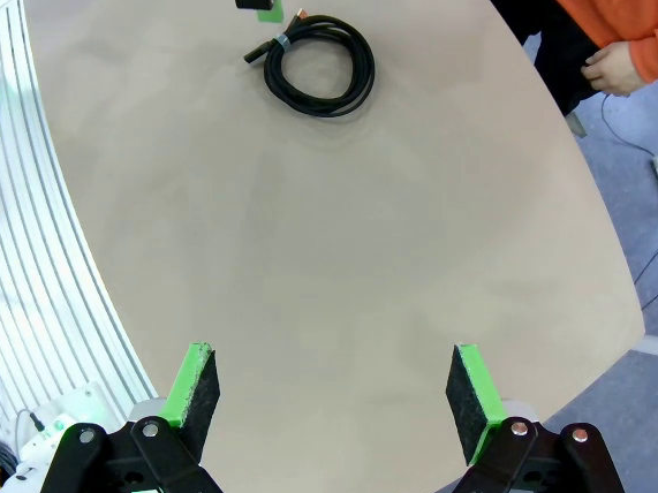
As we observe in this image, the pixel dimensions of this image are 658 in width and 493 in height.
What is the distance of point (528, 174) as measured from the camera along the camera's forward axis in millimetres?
470

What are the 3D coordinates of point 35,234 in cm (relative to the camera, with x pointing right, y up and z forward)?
(-47.0, 2.0, 56.0)

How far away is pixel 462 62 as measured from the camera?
0.473m

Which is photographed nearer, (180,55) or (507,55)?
(180,55)

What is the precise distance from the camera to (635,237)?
1.414m

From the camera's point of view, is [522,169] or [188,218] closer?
[188,218]

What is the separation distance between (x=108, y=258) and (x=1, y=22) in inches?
25.57

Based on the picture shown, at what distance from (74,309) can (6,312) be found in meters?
0.147

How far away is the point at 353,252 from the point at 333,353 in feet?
0.358

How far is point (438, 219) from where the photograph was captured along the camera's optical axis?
458 millimetres

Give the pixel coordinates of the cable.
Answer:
(318, 66)

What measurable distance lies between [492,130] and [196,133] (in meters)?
0.346

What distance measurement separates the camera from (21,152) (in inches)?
22.28

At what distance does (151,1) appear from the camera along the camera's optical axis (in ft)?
1.477

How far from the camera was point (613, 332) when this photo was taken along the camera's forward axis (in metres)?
0.469

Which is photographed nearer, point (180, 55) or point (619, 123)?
point (180, 55)

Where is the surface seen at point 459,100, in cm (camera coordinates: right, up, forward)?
(15.7, 17.4, 46.9)

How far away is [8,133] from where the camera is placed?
0.566m
